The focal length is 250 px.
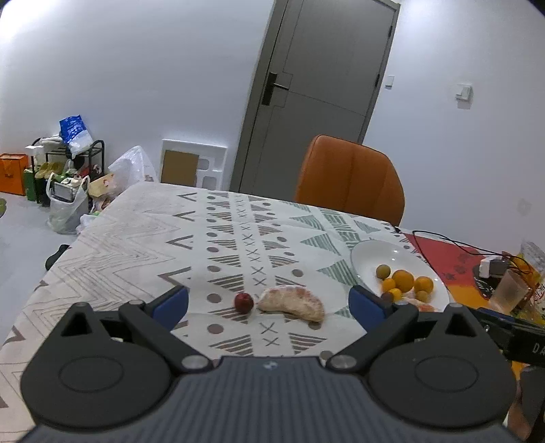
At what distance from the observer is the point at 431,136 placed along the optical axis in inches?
42.61

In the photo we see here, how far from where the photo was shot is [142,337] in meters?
0.070

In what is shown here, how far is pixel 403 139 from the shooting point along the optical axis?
4.299 ft

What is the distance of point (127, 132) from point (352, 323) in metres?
1.815

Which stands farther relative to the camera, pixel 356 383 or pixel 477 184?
pixel 477 184

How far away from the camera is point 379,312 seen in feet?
0.326

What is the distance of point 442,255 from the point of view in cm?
60.9

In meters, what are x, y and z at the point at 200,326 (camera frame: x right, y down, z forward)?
(-0.079, 0.112, 0.264)

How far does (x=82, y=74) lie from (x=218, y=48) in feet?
3.361

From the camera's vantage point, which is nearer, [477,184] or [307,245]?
[307,245]

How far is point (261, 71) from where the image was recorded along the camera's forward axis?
1.439 m

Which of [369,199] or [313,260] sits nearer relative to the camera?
[313,260]

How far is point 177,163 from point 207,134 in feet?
0.932

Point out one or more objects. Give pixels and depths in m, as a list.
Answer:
- small dark red round fruit (244,302): 0.293 m
- table (136,239): 0.357 m

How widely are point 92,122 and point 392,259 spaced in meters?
1.983

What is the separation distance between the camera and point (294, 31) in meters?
1.307

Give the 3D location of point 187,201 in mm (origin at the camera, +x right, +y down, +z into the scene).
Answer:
(-170, -55, 502)

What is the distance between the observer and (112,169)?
1398 millimetres
